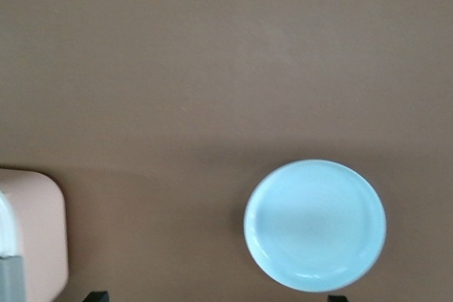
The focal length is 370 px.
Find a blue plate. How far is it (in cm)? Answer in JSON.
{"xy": [314, 219], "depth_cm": 50.7}
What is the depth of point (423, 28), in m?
0.452
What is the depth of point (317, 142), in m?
0.490
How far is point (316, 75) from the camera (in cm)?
47.4
